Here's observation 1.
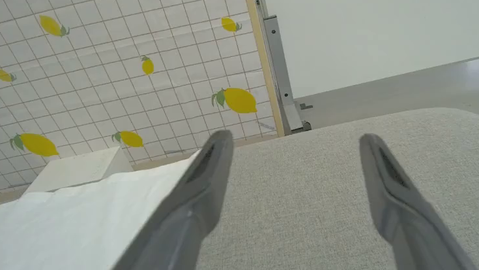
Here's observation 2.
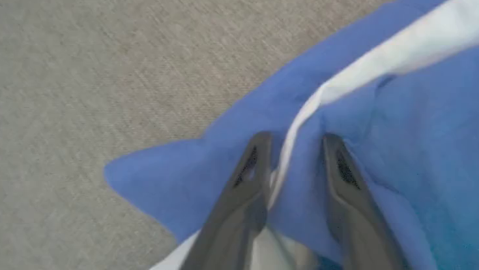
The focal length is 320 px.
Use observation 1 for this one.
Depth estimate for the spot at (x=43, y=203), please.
44.0 centimetres
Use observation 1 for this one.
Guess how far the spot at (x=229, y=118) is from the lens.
93.8 centimetres
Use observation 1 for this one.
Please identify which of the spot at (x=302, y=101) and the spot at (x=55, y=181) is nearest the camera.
the spot at (x=55, y=181)
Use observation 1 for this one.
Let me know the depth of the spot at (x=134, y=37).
82.2 centimetres
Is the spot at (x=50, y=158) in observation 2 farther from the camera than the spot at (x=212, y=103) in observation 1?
no
